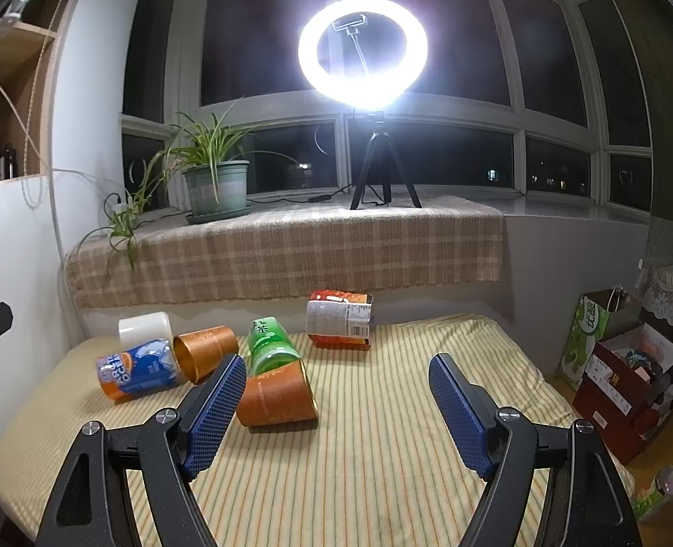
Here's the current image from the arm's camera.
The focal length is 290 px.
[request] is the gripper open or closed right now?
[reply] it's open
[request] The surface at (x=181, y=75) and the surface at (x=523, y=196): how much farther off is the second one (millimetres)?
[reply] 268
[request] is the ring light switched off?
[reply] no, it's on
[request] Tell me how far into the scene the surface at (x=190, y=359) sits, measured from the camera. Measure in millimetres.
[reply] 370
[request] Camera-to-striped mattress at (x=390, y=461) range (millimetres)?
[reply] 232
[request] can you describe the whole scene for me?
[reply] a pair of black gripper fingers with blue pads reaches over a striped, bed-like surface where several cups and containers are lying around. behind it there's a windowsill covered with a checked cloth, holding a potted plant and a bright ring light on a tripod. it's dark outside the windows, and some bags and boxes sit off to the right.
